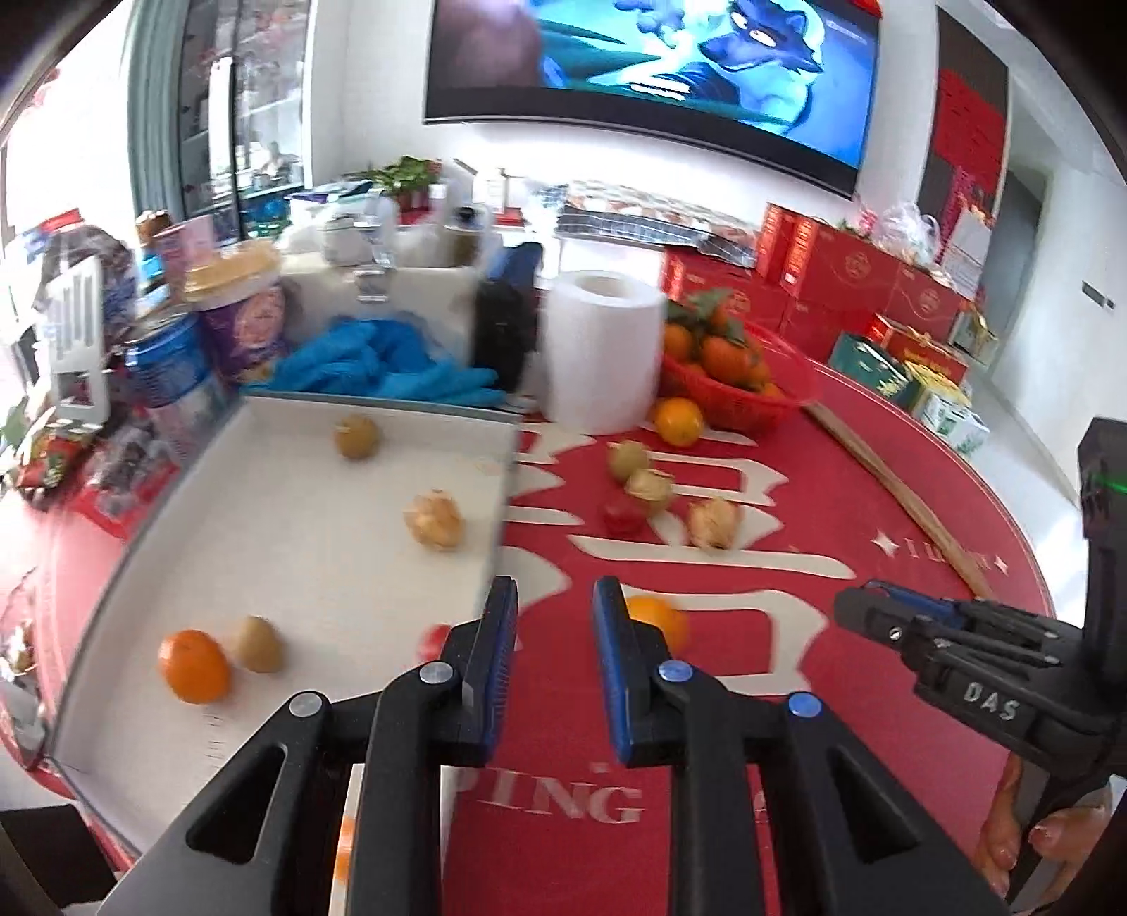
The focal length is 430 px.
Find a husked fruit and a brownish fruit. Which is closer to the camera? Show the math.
Husked fruit: at (435, 520), depth ≈ 20.6 cm
Brownish fruit: at (356, 437), depth ≈ 25.0 cm
Compare the depths: 20.6 < 25.0
Closer to the camera: husked fruit
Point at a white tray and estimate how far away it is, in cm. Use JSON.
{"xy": [282, 536], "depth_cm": 21.2}
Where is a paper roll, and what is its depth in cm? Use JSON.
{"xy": [606, 353], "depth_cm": 26.2}
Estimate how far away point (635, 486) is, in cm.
24.5
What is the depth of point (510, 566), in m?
0.222
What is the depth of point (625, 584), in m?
0.220
